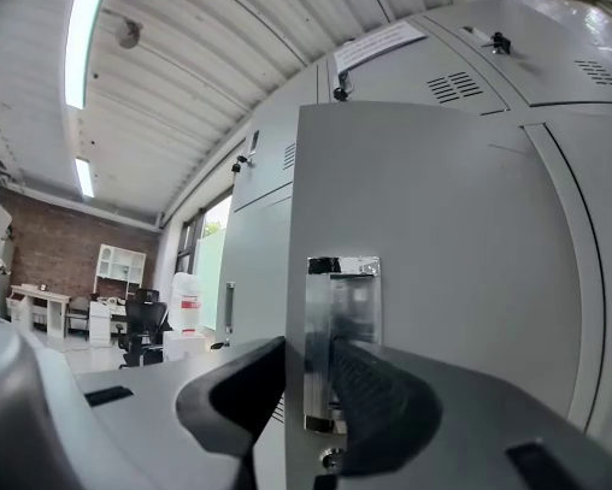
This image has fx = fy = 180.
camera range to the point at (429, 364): 0.057 meters
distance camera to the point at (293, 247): 0.115 meters
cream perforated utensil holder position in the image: Not in view
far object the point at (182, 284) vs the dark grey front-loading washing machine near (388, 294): Not in this picture
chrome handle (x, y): (341, 299)
